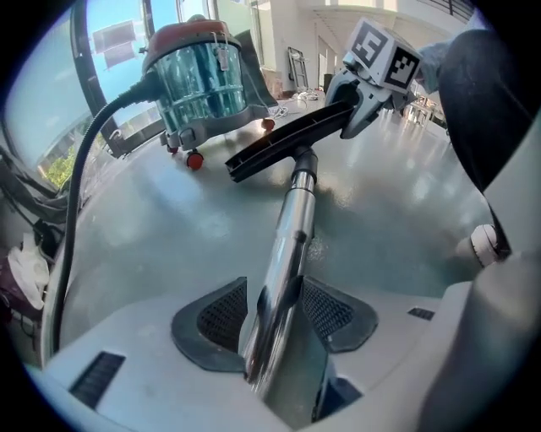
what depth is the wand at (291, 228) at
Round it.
about 5 in
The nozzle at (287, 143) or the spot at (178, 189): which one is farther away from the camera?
the spot at (178, 189)
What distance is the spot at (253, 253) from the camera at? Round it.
about 6 in
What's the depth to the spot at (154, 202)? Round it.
about 9 in
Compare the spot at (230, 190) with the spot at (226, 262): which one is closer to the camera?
the spot at (226, 262)
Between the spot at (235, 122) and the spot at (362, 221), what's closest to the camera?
the spot at (362, 221)
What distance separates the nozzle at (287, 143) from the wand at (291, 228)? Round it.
about 6 in
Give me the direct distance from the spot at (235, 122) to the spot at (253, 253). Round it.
about 14 in
